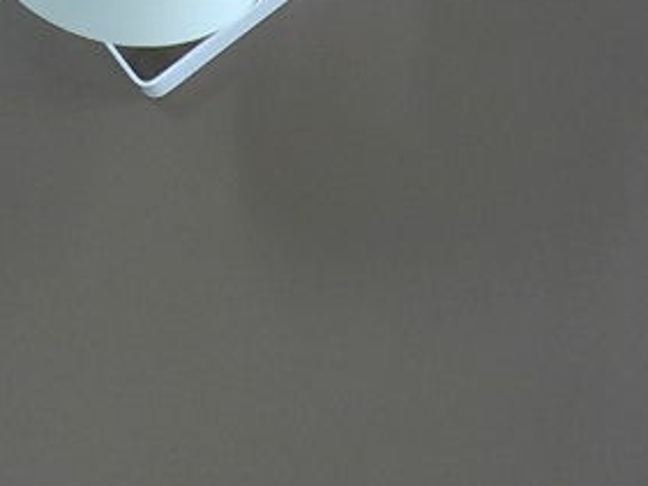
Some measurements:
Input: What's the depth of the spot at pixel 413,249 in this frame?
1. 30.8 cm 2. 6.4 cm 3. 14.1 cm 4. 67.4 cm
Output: 1
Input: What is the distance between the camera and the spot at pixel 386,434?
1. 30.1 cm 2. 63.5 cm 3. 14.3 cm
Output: 1
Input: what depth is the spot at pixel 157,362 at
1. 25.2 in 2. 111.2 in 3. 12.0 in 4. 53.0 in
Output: 3
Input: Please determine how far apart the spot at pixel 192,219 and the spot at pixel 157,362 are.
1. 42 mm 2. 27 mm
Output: 1
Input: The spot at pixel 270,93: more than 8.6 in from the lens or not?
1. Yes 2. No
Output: 1
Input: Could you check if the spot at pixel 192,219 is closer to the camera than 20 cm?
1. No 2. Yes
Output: 1
